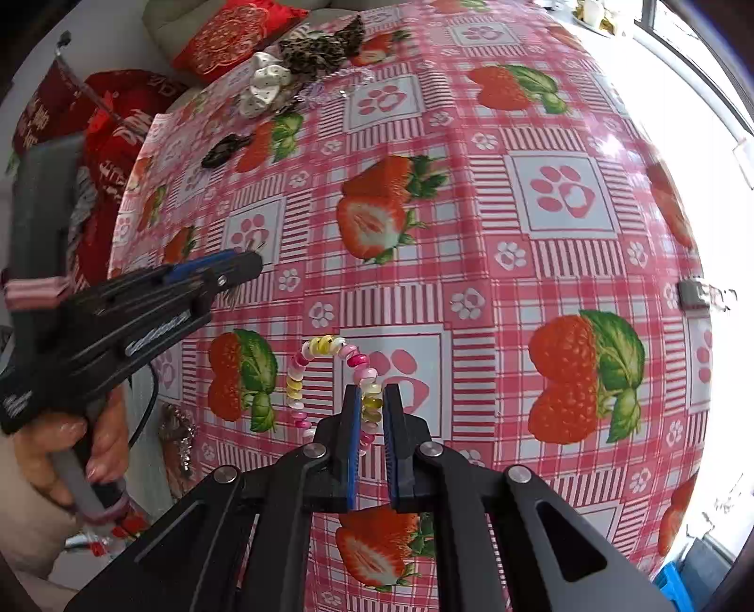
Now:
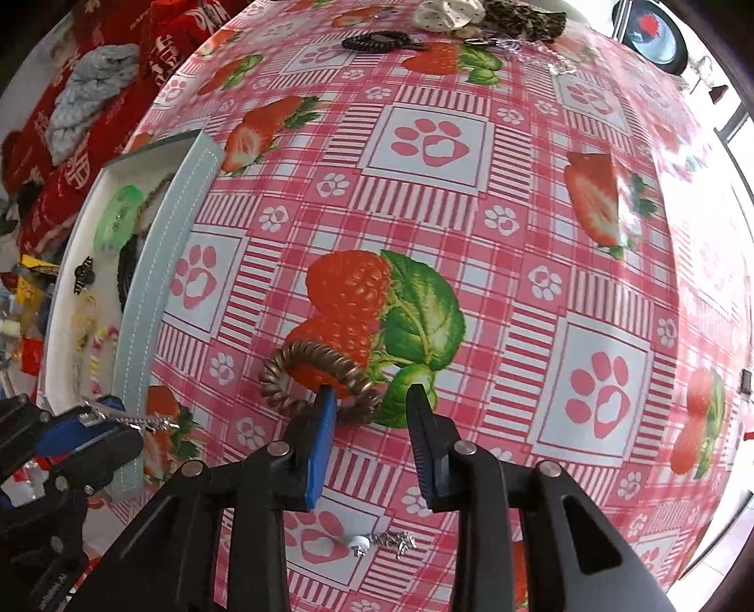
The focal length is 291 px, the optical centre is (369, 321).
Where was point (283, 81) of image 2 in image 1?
[178, 214]
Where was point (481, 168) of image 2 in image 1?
[275, 244]
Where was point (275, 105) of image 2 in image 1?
[176, 238]
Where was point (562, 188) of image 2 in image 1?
[333, 225]
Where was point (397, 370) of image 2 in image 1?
[252, 398]
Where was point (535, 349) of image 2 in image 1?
[321, 365]
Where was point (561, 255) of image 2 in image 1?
[332, 286]
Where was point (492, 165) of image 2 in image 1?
[282, 237]
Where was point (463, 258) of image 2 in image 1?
[270, 319]
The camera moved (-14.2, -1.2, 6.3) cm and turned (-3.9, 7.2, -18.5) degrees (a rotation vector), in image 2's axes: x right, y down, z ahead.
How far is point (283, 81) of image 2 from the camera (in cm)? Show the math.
Match in image 1: (178, 214)
Lens distortion: too large to triangulate
Depth ≈ 19.2 cm
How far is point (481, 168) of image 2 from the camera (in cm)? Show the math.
Match in image 1: (275, 244)
Lens distortion: too large to triangulate
Depth ≈ 14.3 cm
